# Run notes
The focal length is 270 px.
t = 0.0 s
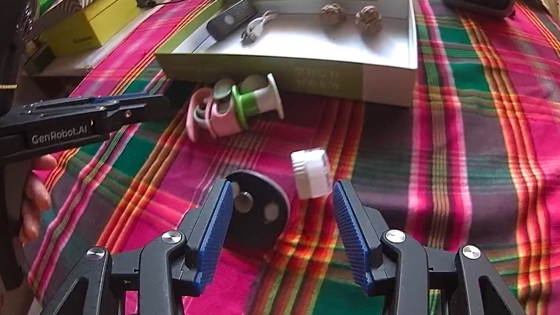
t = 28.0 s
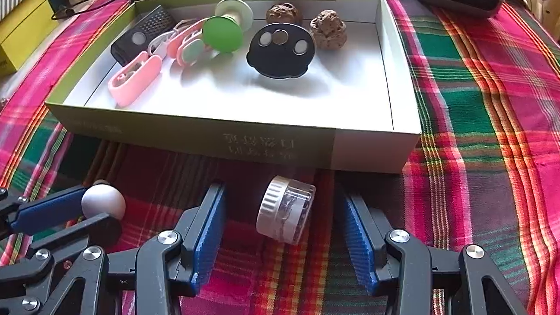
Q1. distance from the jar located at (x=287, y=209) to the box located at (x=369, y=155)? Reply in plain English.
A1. The direct distance between the jar located at (x=287, y=209) and the box located at (x=369, y=155) works out to 4.5 cm.

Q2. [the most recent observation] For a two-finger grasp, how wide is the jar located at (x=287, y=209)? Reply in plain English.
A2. The breadth of the jar located at (x=287, y=209) is about 1.9 cm.

